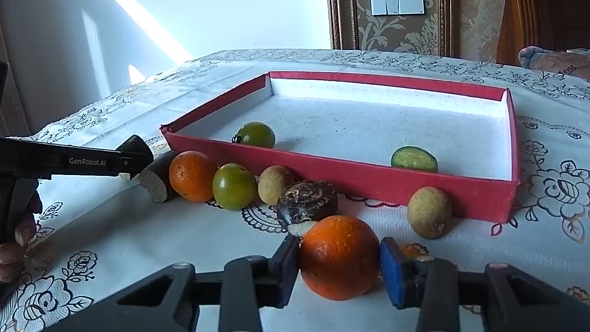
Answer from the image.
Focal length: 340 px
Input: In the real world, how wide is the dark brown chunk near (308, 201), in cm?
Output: Approx. 4 cm.
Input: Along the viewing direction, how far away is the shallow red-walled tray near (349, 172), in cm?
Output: Approx. 23 cm.
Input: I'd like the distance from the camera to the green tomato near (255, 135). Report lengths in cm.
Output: Approx. 29 cm.
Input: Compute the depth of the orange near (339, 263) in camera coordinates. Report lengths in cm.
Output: Approx. 13 cm.
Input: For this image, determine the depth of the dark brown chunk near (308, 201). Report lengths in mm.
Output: Approx. 209 mm.
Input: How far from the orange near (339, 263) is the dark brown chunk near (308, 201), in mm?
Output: Approx. 83 mm.
